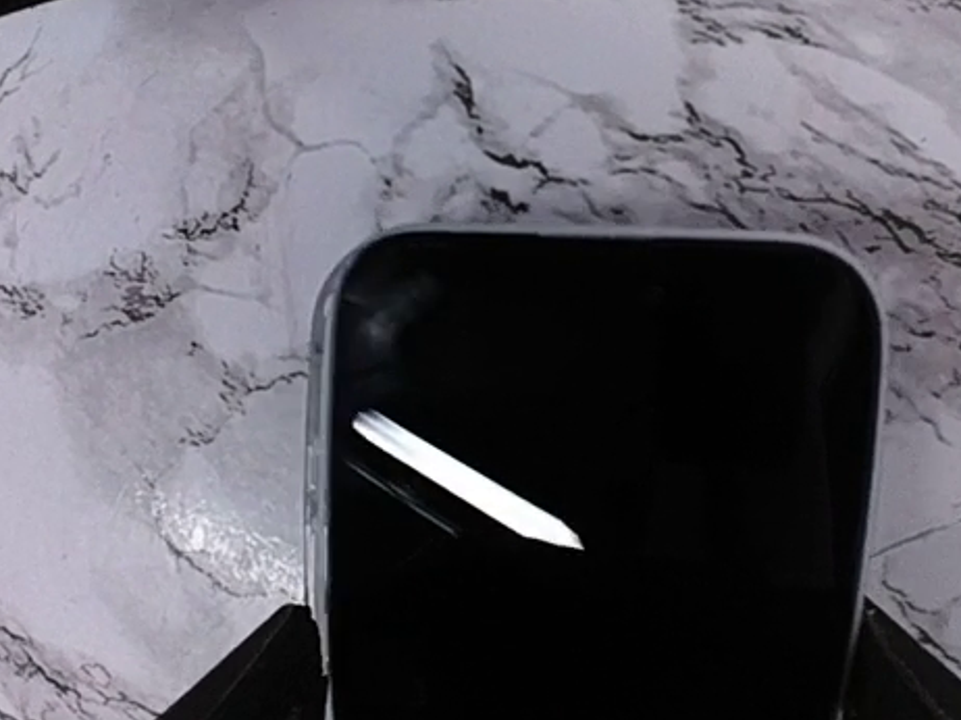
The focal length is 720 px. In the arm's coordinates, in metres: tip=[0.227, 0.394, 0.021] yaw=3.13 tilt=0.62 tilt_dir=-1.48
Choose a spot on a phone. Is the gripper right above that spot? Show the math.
Phone: pixel (589, 487)
Where the gripper would land: (576, 631)
Offset right in the image ≈ 0.003 m
Offset up in the image ≈ 0.023 m
Image right, in the arm's axes = (cos(yaw), sin(yaw)) = (cos(3.13), sin(3.13)) = (-1.000, 0.012)
Image up, in the arm's axes = (-sin(yaw), cos(yaw)) = (-0.012, -1.000)
Move = offset right × image right + offset up × image up = 0.003 × (-1.000, 0.012) + 0.023 × (-0.012, -1.000) = (-0.003, -0.023) m
New position = tip + move = (0.227, 0.394) + (-0.003, -0.023) = (0.224, 0.371) m
Length of the move = √((-0.003)² + (-0.023)²) = 0.023 m
Lined up (within 0.02 m)? 0.023 ≥ 0.02, so no
